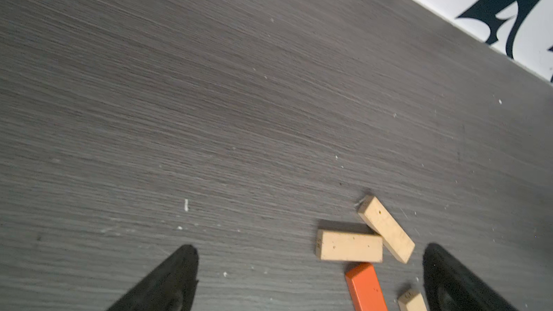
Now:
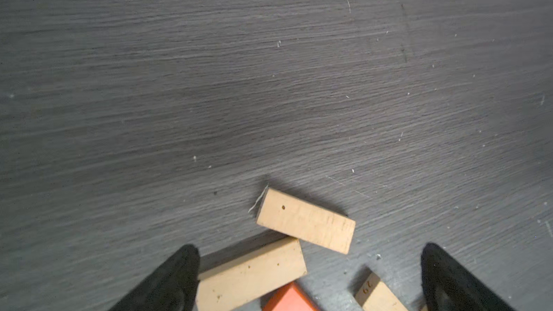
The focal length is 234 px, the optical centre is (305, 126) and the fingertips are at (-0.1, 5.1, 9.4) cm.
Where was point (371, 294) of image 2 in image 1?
[411, 300]
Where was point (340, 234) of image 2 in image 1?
[405, 248]
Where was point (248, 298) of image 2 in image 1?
[348, 257]
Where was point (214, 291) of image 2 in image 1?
[332, 242]
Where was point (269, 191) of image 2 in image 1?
[374, 198]
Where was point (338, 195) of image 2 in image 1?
[403, 224]
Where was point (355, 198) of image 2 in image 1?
[412, 231]
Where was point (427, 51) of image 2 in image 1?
[471, 161]
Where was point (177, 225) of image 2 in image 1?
[316, 192]
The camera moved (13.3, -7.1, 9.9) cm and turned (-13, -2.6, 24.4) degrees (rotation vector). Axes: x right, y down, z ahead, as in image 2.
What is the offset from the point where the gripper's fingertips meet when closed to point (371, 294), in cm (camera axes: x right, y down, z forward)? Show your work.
Same point in image 1: (411, 300)
Lens distortion: small
Without the rotation = (411, 300) rotated by (13, 2.6, -24.4) degrees = (459, 179)
Shift in y = 179 − 294 = -115 px
Pixels from centre = 179 − 126 = 53 px
Depth = (focal length × move down − pixels from centre × move ahead) ÷ shift = (234 × (-7.1) − 53 × 9.9) ÷ (-115) = (-1661.4 − 524.7) ÷ (-115) = -2186.1 ÷ (-115) = 19.0 cm
Right of the camera ≈ 5.3 cm
Down from the camera ≈ 12.8 cm
Offset = (right, down, depth) − fingertips = (5.3, 12.8, 19.0) − (-0.1, 5.1, 9.4) = (5.4, 7.7, 9.6) cm
If I closed now, would that point be between the fingertips? no
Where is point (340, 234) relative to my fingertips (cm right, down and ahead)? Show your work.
Same point in image 1: (405, 248)
Lens distortion: small
Without the rotation = (405, 248) rotated by (13, 2.6, -24.4) degrees = (440, 140)
Shift in x = 440 − 340 = 100 px
Pixels from centre = 440 − 305 = 135 px
Depth = (focal length × move right − pixels from centre × move ahead) ÷ shift = (234 × 13.3 − 135 × 9.9) ÷ 100 = (3112.2 − 1336.5) ÷ 100 = 1775.7 ÷ 100 = 17.8 cm
Right of the camera ≈ 2.6 cm
Down from the camera ≈ 7.7 cm
Offset = (right, down, depth) − fingertips = (2.6, 7.7, 17.8) − (-0.1, 5.1, 9.4) = (2.7, 2.6, 8.4) cm
If I closed now, would that point be between the fingertips? no
